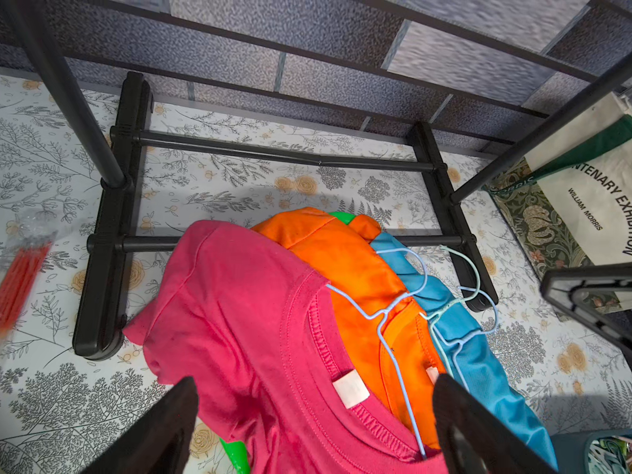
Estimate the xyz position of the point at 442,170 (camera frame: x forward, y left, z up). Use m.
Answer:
(0.550, -0.260, 0.129)

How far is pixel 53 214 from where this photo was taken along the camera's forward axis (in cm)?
33.3

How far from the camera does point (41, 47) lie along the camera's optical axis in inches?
7.50

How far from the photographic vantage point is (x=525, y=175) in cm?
56.2

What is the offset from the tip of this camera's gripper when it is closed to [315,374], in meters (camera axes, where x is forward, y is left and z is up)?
(0.160, -0.001, -0.073)

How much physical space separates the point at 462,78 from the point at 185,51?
512mm

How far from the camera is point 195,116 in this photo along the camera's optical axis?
0.458m

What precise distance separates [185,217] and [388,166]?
1.232 feet

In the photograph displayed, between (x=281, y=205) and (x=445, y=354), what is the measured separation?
30.1 cm

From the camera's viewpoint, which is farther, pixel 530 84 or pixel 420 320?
pixel 530 84

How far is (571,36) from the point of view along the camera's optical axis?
1.575ft

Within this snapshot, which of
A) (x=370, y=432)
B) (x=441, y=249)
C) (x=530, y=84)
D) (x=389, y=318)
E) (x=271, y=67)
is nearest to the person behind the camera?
(x=370, y=432)

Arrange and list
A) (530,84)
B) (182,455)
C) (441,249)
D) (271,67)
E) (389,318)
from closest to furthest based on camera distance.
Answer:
(182,455) → (389,318) → (271,67) → (441,249) → (530,84)

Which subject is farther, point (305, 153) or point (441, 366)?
point (305, 153)

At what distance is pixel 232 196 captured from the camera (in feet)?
1.378

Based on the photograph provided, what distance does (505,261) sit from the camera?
0.553m

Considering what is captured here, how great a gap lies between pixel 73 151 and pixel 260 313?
36.0 centimetres

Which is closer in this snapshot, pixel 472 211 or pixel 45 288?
pixel 45 288

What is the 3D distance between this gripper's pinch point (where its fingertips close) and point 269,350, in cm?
17.0

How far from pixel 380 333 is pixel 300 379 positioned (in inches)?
3.59

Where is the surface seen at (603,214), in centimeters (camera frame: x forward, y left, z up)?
(46.6, -49.6, 3.7)

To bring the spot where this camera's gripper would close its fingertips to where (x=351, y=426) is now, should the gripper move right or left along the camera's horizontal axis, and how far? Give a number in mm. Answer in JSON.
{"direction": "right", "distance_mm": 33}

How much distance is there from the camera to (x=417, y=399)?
0.927 ft

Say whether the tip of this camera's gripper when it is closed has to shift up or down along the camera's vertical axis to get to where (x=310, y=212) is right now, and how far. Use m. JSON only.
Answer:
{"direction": "up", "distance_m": 0.078}

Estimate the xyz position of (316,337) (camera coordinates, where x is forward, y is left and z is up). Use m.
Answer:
(0.266, 0.000, -0.093)

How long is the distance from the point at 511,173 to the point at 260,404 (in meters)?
0.646

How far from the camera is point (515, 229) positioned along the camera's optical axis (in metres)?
0.593
